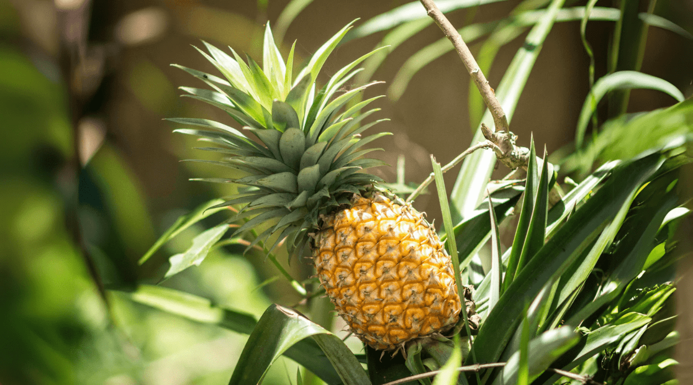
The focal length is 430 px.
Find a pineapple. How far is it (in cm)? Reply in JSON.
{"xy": [327, 192], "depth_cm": 37.2}
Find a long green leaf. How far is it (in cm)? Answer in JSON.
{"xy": [560, 253], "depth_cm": 32.9}
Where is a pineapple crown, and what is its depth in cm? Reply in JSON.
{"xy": [287, 138], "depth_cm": 36.8}
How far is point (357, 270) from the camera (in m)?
0.355
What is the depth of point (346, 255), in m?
0.361
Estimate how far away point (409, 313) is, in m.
0.354
